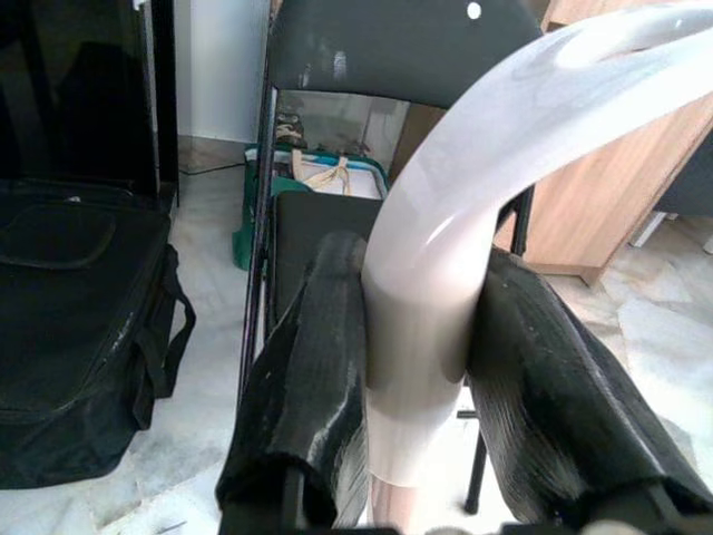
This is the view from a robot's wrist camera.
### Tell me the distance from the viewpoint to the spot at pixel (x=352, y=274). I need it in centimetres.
Estimated at 7.7 cm.

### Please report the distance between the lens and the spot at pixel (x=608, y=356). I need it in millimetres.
Approximately 63 mm.

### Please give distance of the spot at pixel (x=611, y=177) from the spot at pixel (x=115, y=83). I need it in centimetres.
approx 115.8 cm

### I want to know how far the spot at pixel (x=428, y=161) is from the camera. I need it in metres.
The spot at pixel (x=428, y=161) sits about 0.066 m away.

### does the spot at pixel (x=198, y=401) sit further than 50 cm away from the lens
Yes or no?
yes

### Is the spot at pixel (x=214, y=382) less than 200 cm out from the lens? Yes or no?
yes

